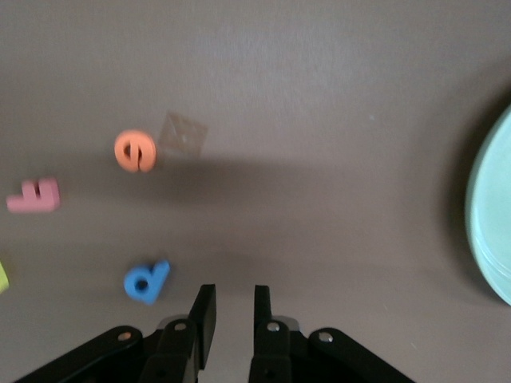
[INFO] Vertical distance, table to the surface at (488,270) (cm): 2.2
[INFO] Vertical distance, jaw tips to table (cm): 6.9
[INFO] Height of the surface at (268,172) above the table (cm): 0.0
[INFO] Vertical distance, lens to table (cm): 21.6
